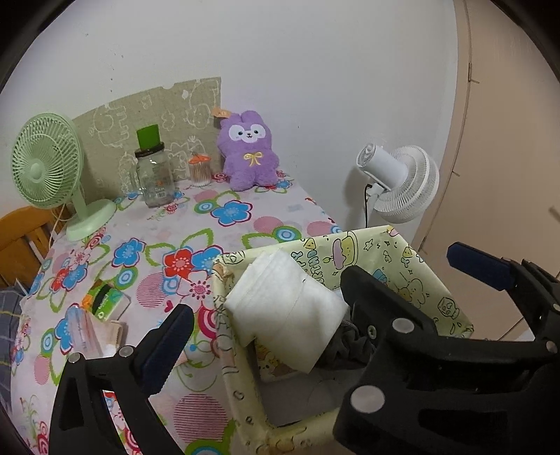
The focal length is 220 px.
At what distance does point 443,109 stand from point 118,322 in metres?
1.336

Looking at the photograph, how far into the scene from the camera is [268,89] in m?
0.481

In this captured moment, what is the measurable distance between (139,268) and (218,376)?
0.222 metres

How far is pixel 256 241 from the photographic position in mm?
351

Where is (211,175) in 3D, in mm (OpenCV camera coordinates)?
(-200, -197, 567)

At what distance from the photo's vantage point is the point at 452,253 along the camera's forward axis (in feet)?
0.394

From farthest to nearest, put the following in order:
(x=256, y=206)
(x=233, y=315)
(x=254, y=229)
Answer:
1. (x=256, y=206)
2. (x=254, y=229)
3. (x=233, y=315)

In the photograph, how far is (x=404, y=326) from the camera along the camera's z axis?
5.2cm

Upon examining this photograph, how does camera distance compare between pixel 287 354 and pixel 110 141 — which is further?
pixel 110 141

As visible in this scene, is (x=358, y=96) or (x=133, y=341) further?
(x=358, y=96)

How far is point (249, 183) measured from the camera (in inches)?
18.99

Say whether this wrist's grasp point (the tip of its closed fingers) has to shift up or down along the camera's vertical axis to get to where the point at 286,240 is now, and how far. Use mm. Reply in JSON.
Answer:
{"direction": "up", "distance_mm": 42}

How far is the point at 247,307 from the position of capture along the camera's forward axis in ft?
0.468

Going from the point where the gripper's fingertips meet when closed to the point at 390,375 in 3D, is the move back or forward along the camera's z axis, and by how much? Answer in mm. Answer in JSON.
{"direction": "back", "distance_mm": 91}

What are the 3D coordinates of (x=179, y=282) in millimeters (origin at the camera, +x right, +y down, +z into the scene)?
(-146, 53, 280)

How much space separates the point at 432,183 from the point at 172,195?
71.4 centimetres

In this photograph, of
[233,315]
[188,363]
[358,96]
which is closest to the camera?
[233,315]

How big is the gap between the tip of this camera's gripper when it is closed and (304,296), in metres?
0.040

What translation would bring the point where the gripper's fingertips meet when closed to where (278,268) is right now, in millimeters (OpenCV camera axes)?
(-3, -17, 34)

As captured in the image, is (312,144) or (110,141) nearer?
(110,141)

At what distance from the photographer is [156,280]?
0.916 feet

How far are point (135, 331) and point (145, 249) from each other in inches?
6.59

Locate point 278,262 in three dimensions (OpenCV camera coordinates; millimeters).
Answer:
(-3, 14, 167)

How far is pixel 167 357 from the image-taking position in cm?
7.7

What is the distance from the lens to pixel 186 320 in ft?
0.328

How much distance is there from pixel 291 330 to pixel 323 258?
0.088 m

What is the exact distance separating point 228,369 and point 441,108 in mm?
1218
